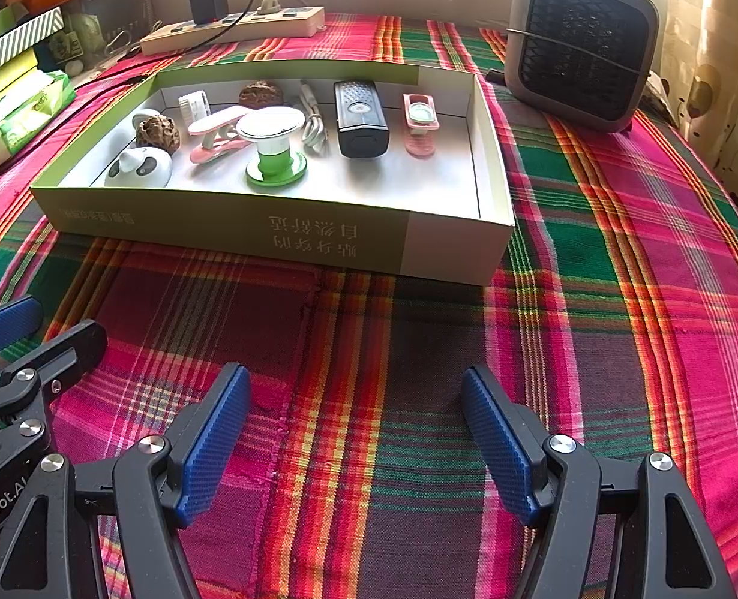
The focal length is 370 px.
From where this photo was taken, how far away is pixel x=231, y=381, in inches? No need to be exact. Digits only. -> 4
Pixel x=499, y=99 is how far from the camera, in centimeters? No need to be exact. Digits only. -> 25
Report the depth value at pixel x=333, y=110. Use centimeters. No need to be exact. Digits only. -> 22
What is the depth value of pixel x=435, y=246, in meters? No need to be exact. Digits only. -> 0.13
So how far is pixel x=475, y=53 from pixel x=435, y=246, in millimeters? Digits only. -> 340
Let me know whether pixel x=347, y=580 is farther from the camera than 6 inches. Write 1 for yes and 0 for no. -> 0
